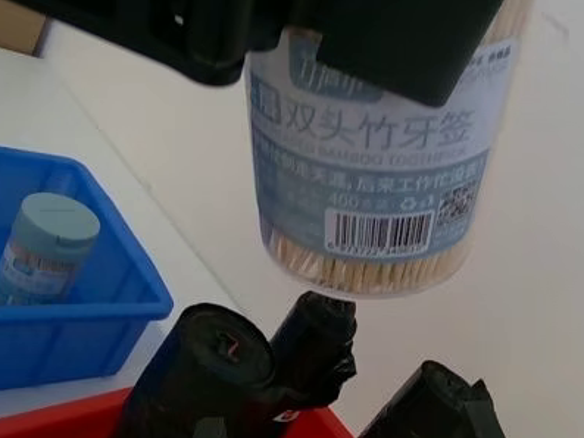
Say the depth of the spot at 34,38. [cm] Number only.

76.0

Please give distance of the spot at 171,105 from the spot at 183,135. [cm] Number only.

3.9

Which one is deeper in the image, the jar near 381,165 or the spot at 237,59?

jar near 381,165

